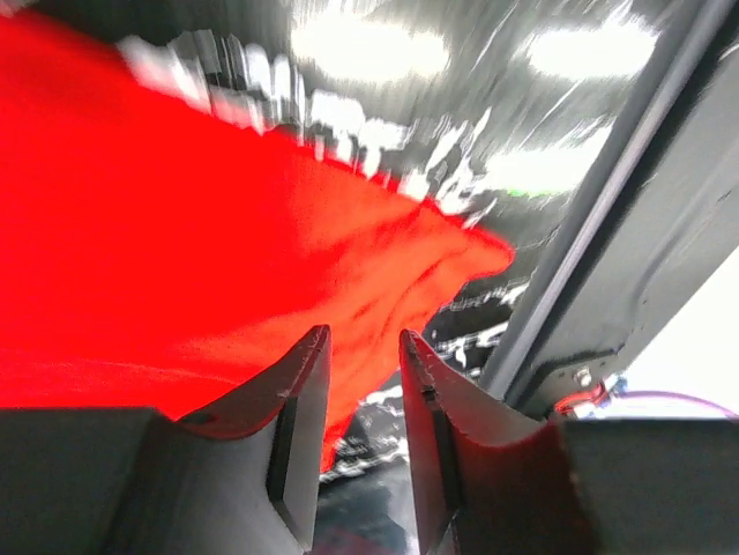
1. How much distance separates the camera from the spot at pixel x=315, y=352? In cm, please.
11.8 cm.
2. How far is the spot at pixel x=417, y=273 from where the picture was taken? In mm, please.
202 mm.
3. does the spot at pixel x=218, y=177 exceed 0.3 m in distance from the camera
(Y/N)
N.
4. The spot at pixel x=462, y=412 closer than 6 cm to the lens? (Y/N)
N.
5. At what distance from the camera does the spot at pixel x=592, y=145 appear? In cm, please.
19.4 cm.
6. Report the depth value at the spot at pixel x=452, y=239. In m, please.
0.193 m.
